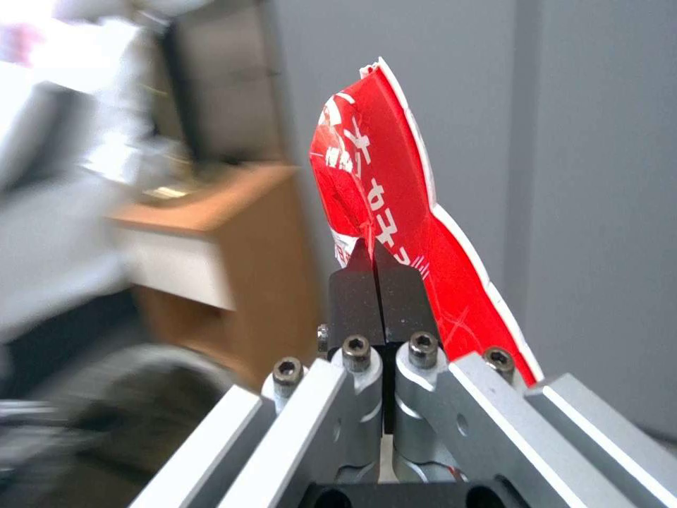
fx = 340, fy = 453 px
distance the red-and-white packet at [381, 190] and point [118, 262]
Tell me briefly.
Somewhere around 87.5 cm.

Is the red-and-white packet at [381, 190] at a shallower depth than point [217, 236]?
yep

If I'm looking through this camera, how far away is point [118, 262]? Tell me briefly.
82.8 cm, roughly.

